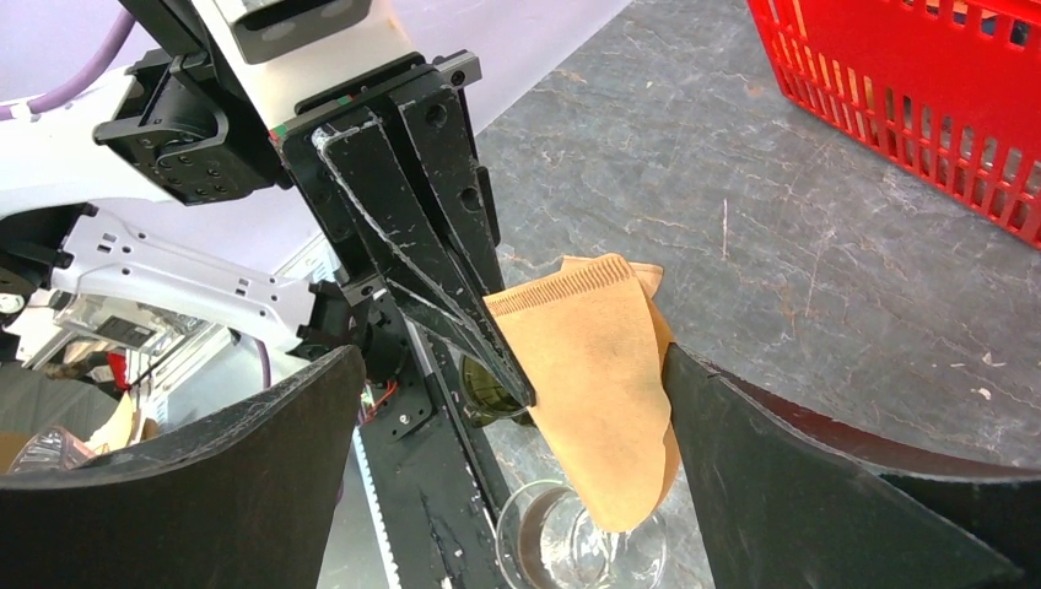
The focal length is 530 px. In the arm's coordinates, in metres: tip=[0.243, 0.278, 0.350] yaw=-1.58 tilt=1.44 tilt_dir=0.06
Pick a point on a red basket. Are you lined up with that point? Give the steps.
Red basket: at (912, 70)
Spot straight below the gripper: (720, 512)
Offset right in the picture ≈ 0.190 m
Offset up in the picture ≈ 0.233 m
Picture right, in the arm's axes = (cos(yaw), sin(yaw)) = (cos(-1.58), sin(-1.58)) = (-0.009, -1.000)
Picture up, in the arm's axes = (-sin(yaw), cos(yaw)) = (1.000, -0.009)
Move = offset right × picture right + offset up × picture up = 0.190 × (-0.009, -1.000) + 0.233 × (1.000, -0.009) = (0.231, -0.192) m
Target = tip + move = (0.243, 0.278) + (0.231, -0.192) = (0.474, 0.086) m
Distance to move = √(0.231² + (-0.192)²) = 0.300 m
Lined up (within 0.02 m)? 0.300 ≥ 0.02, so no
